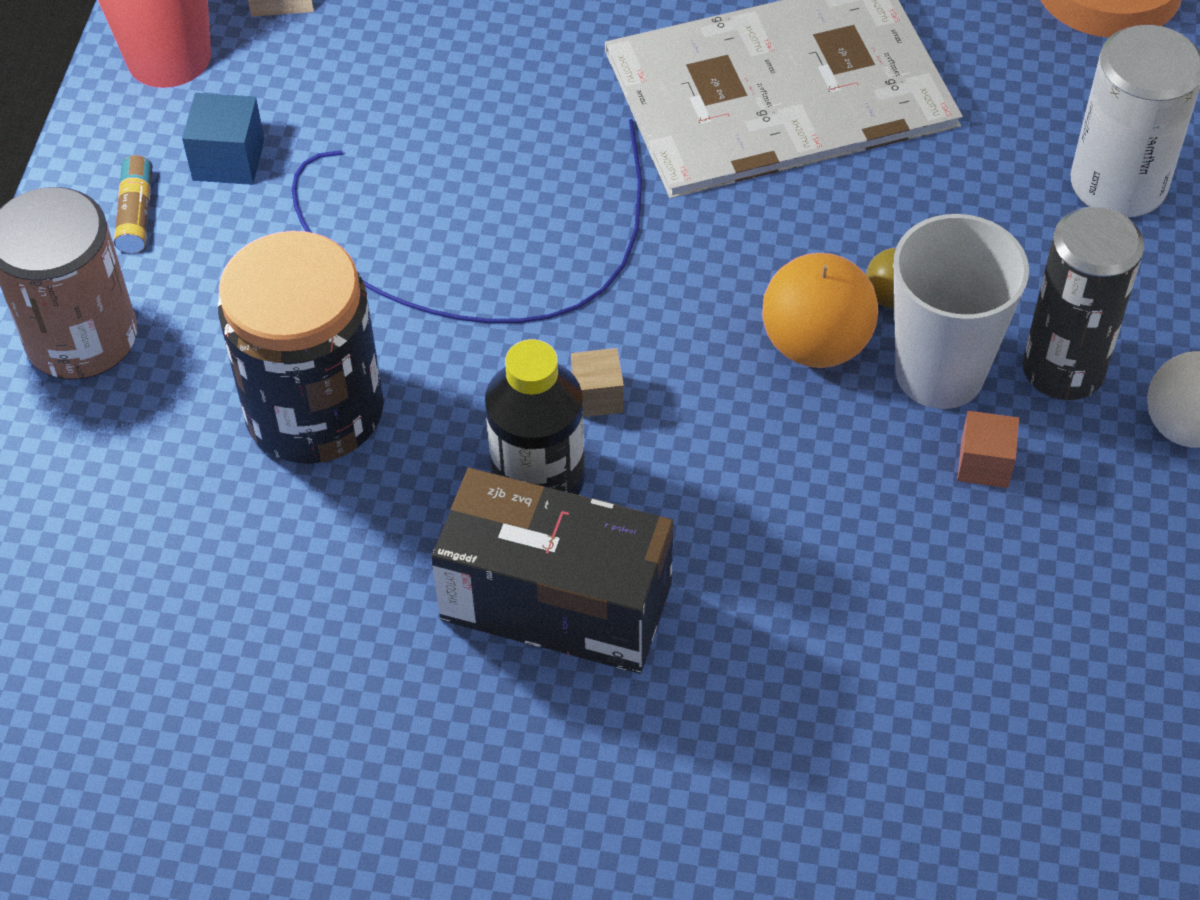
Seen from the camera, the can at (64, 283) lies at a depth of four feet.
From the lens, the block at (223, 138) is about five feet away.
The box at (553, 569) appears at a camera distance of four feet.
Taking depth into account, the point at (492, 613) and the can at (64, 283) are one foot apart.
